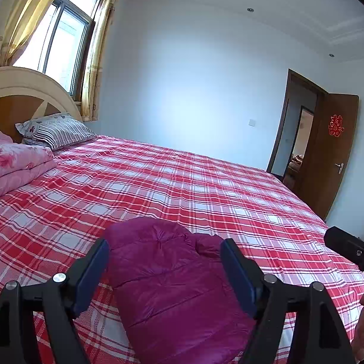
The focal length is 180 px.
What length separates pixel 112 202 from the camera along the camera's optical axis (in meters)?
0.574

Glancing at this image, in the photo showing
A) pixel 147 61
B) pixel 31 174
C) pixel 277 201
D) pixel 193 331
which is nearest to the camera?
pixel 193 331

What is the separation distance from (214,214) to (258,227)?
182 millimetres

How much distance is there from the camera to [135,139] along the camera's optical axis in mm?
2431

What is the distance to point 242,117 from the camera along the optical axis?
234.8 centimetres

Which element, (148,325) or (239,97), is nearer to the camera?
(148,325)

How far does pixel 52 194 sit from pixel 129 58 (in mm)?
2337

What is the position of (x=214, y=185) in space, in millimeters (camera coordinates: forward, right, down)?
(943, 168, 17)

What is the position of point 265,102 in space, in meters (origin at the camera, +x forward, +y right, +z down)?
(2.265, 1.219, -1.140)

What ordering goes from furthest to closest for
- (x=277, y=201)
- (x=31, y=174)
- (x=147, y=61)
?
(x=147, y=61) > (x=277, y=201) > (x=31, y=174)

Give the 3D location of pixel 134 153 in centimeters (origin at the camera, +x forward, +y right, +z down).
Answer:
(119.1, -32.0, -19.3)

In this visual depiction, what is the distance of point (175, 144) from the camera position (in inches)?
96.94

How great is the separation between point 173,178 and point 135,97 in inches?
72.36

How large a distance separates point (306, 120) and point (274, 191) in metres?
4.048

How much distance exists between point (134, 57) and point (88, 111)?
1086 millimetres

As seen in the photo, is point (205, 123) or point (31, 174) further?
point (205, 123)

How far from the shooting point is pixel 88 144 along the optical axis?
1.245m

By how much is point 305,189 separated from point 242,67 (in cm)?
211.9

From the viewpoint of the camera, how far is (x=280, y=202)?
36.97 inches

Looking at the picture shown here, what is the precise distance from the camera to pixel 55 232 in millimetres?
363

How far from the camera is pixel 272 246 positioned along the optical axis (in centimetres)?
53.1

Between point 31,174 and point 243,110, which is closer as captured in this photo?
point 31,174

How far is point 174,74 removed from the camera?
2.151m
